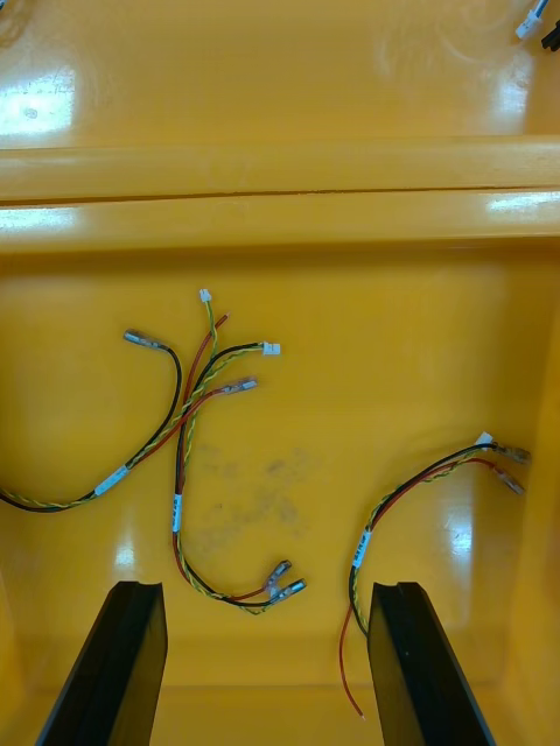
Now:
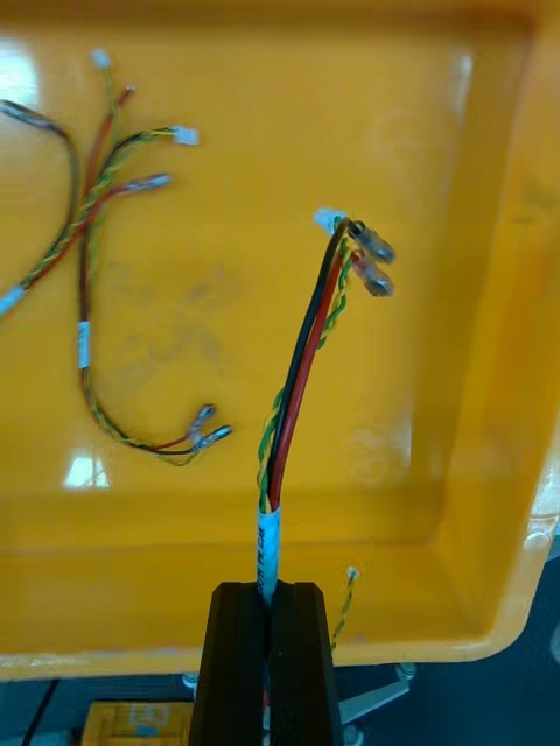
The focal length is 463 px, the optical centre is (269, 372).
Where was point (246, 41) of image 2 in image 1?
[321, 278]
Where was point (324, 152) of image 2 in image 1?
[386, 356]
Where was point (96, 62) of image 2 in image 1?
[202, 296]
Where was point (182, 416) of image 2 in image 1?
[260, 571]
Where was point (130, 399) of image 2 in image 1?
[214, 557]
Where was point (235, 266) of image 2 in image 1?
[309, 447]
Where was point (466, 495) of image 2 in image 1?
[529, 647]
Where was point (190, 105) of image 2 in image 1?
[274, 326]
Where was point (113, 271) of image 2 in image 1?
[205, 453]
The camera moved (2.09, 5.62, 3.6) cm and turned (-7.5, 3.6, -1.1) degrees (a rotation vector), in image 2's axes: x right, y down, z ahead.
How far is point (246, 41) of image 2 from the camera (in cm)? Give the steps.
Match in image 1: (321, 278)
Lens distortion: too large to triangulate
Estimated depth ≈ 17.7 cm
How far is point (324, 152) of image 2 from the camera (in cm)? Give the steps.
Match in image 1: (386, 356)
Lens distortion: small
With the camera's turn undone = (386, 356) rotated by (7.5, -3.6, 1.1) degrees = (358, 297)
Parallax in y = 297 - 152 = 145 px
Pixels from centre = 297 - 372 = -75 px
Depth = (focal length × move down - pixels from centre × move ahead) / parallax = (463 × 5.62 - (-75) × 3.6) / 145 = (2602.06 - (-270)) / 145 = 2872.06 / 145 = 19.8 cm
